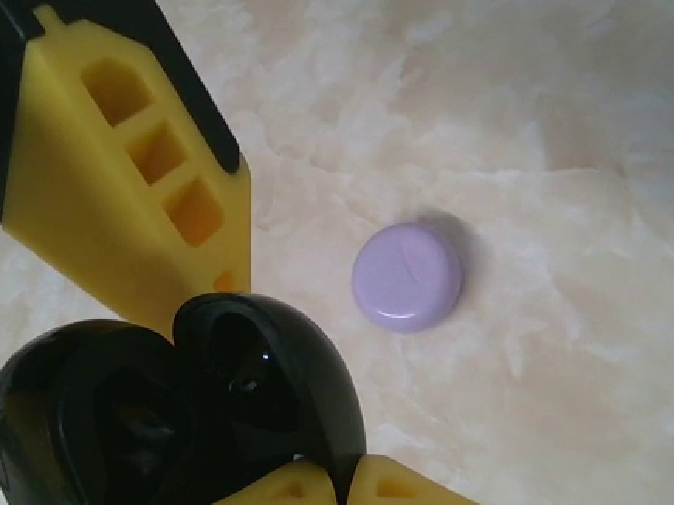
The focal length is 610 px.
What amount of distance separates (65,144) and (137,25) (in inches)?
0.94

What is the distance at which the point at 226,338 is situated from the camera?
0.085 m

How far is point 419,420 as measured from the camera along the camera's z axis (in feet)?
0.855

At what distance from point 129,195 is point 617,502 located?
0.680 feet

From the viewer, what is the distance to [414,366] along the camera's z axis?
269 millimetres

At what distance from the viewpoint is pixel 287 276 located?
12.35 inches

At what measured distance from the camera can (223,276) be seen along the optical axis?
0.354ft

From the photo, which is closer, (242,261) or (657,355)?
(242,261)

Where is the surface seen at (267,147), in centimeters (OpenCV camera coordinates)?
(-3.9, -5.9, 34.6)

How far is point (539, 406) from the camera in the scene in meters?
0.240

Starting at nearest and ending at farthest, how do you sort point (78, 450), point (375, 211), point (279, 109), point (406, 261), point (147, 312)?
1. point (78, 450)
2. point (147, 312)
3. point (406, 261)
4. point (375, 211)
5. point (279, 109)

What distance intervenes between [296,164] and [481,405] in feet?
0.524

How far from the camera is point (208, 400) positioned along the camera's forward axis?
0.087 metres

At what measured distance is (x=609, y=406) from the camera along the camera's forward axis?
0.751 ft

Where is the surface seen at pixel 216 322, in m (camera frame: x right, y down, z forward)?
(-0.016, 0.010, 0.083)

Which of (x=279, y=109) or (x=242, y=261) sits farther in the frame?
(x=279, y=109)

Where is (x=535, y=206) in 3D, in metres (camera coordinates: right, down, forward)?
(0.086, -0.020, 0.265)

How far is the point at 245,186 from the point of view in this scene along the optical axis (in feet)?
0.372

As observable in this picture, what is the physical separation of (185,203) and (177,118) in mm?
15

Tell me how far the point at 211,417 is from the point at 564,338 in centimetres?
19.1

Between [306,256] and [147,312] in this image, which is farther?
[306,256]

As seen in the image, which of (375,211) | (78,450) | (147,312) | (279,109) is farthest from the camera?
(279,109)
